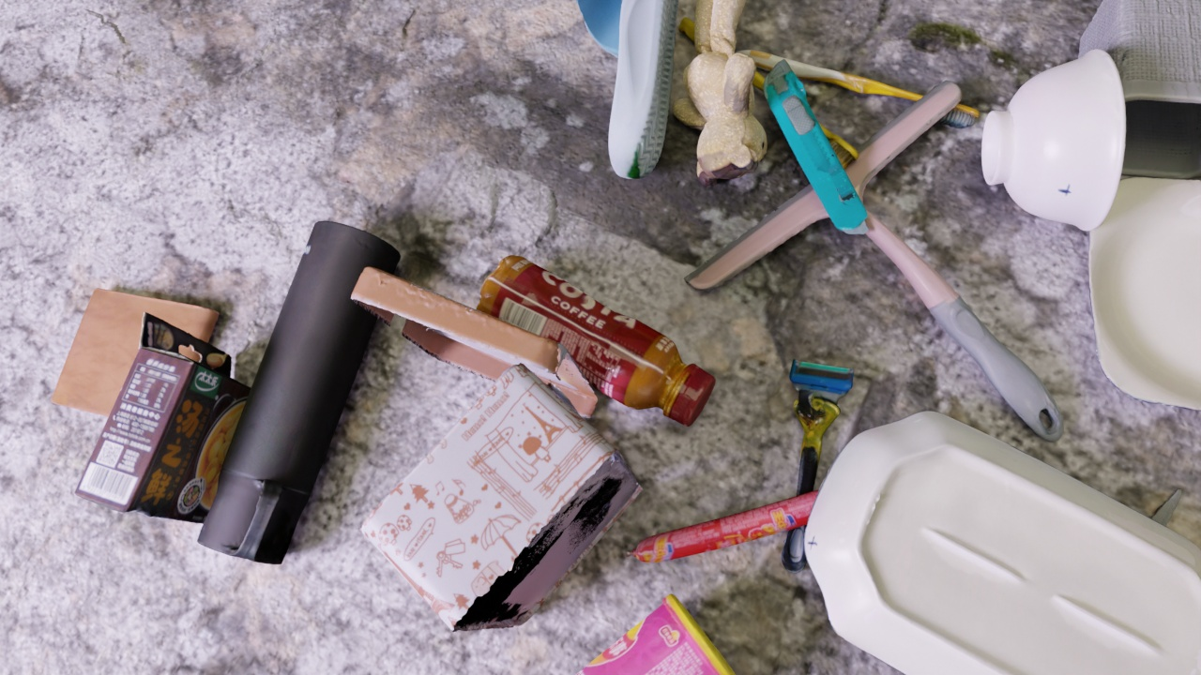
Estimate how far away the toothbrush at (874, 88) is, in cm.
66.7
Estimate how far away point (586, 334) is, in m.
0.583
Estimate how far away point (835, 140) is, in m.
0.659
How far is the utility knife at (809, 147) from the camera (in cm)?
62.3
